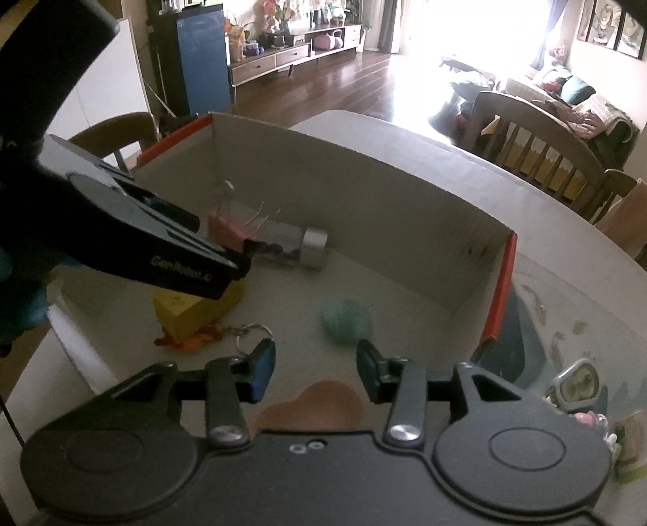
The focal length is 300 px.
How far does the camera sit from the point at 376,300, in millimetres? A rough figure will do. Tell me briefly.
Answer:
It's 257 millimetres away.
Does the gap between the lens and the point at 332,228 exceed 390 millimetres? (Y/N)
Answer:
N
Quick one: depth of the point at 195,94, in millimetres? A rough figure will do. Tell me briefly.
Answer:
Somewhere near 1698 millimetres.
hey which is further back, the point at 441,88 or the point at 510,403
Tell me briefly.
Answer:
It's the point at 441,88.
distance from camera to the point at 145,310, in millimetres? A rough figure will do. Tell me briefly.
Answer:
Its depth is about 240 millimetres.
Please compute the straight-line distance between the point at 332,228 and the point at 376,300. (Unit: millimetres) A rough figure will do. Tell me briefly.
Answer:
My estimate is 75 millimetres.
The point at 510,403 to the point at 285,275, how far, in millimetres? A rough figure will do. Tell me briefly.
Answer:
About 225 millimetres, straight-line.
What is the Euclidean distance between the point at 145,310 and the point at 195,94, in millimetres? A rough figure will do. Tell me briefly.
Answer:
Best guess: 2083 millimetres.
